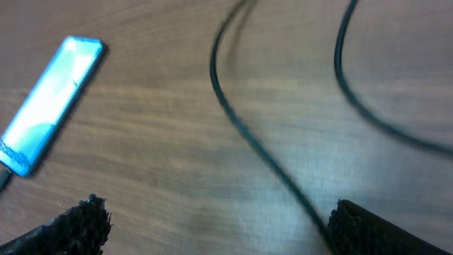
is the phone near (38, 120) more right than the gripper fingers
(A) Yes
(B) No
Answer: B
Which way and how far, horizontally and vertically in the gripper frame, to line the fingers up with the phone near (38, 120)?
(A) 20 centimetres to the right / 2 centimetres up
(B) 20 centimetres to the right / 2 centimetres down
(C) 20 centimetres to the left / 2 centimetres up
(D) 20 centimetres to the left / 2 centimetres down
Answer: D
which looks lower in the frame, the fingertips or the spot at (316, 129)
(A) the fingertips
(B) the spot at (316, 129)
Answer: A
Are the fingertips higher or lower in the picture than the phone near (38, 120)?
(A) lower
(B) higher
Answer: A
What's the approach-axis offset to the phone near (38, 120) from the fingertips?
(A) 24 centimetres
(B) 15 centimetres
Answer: B
